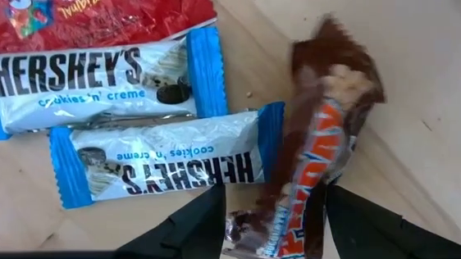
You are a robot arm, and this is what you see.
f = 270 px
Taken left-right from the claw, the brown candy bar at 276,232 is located 0.002 meters left.
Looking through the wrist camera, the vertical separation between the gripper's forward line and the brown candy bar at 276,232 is 0.005 meters down.
